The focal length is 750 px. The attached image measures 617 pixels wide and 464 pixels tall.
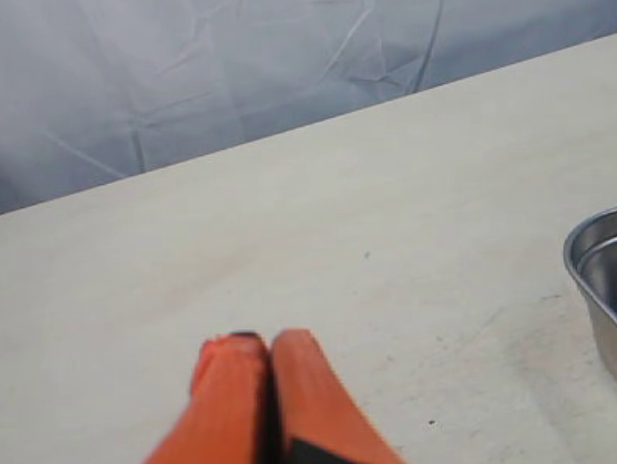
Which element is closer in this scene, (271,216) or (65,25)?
(271,216)

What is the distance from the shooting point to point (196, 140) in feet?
2.482

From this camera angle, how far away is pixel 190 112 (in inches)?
29.16

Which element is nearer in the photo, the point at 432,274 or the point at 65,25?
the point at 432,274

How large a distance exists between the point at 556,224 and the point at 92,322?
1.004 ft

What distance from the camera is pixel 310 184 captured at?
1.949 feet

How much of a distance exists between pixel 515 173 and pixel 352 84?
0.255m

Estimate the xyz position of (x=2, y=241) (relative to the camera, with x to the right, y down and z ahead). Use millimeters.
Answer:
(-266, 8, 643)

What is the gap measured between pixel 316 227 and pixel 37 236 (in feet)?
0.839

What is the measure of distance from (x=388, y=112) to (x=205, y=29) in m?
0.190

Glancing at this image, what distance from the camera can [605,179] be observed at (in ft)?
1.662

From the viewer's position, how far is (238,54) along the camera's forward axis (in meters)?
0.717

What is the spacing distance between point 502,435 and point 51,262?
15.00 inches

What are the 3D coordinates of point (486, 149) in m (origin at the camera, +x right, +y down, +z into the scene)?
(0.133, -0.063, 0.577)

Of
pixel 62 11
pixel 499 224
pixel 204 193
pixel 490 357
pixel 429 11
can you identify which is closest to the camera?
pixel 490 357

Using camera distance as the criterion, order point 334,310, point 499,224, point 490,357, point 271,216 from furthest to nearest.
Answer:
point 271,216 > point 499,224 > point 334,310 > point 490,357

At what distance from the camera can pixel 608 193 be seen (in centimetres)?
49.2

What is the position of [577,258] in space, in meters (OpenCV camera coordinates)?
(0.123, 0.011, 0.358)

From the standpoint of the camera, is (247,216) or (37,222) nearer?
(247,216)

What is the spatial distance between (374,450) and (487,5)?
2.327 ft

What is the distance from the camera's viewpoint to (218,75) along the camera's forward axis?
725 mm

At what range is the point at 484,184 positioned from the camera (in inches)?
21.04

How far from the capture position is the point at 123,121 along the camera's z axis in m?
0.738
